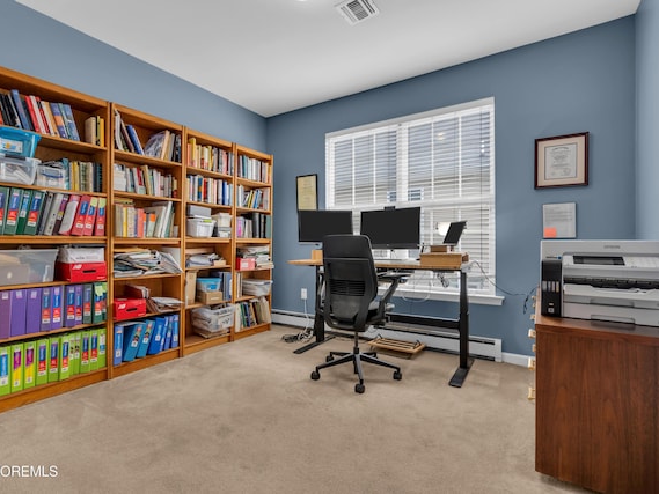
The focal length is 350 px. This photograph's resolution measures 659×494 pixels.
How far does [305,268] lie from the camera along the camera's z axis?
4.37 meters

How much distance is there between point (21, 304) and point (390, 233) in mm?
2826

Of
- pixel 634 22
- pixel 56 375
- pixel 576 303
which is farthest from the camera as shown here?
pixel 634 22

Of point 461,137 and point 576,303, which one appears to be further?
point 461,137

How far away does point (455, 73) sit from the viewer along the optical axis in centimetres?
341

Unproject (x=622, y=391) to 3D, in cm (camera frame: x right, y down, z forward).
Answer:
(117, 58, 146)

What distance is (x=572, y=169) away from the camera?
2917mm

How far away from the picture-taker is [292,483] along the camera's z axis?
153cm

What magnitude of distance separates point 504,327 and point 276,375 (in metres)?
2.05

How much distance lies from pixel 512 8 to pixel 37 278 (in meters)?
3.80

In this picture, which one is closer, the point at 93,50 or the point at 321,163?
the point at 93,50

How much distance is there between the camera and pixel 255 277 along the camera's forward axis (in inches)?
170

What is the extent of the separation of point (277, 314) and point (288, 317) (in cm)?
19

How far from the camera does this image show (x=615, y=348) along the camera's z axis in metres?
1.48

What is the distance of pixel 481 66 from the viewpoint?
130 inches

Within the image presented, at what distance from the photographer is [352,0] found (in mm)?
2421

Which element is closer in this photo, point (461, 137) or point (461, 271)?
point (461, 271)

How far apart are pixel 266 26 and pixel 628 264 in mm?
2774

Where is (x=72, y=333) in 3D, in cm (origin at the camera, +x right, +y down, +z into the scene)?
(-184, 62, 241)

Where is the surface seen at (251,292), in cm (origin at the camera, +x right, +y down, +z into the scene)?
(-89, 52, 396)

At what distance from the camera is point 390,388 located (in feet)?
8.44

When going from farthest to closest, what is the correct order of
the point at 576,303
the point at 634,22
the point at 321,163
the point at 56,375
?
1. the point at 321,163
2. the point at 634,22
3. the point at 56,375
4. the point at 576,303

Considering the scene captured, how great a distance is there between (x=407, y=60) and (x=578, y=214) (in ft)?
6.50
